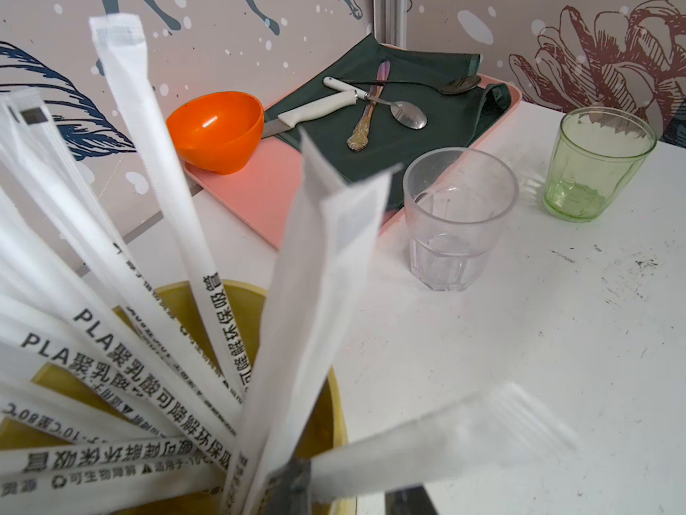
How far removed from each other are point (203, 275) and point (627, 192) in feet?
1.396

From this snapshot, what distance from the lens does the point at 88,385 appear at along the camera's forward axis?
0.457 ft

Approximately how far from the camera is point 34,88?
13.47 inches

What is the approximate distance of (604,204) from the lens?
13.20 inches

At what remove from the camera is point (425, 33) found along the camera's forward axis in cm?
60.8

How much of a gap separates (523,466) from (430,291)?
0.140 m

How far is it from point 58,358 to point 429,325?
0.246 meters

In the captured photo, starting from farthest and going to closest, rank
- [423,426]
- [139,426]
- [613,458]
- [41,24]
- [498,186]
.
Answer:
1. [41,24]
2. [498,186]
3. [613,458]
4. [139,426]
5. [423,426]

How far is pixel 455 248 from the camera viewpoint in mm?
271

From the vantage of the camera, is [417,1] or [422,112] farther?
[417,1]

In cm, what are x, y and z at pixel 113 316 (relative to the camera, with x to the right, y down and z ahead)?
(-8.2, 2.0, 13.3)

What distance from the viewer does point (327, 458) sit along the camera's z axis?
0.086 metres

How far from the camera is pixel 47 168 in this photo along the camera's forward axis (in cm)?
11.9

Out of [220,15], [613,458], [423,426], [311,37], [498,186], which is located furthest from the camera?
[311,37]

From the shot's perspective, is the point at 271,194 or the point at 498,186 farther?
the point at 271,194

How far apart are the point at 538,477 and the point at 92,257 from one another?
270mm

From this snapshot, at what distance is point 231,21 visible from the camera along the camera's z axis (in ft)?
1.507

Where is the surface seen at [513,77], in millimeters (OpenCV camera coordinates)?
(261, -256, 559)

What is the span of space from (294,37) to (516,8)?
30.9cm

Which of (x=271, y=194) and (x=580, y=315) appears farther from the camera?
(x=271, y=194)

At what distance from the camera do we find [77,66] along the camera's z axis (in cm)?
36.0

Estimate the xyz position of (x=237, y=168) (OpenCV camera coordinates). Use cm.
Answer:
(-12.6, -10.0, 44.3)

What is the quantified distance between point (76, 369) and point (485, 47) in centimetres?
62.7
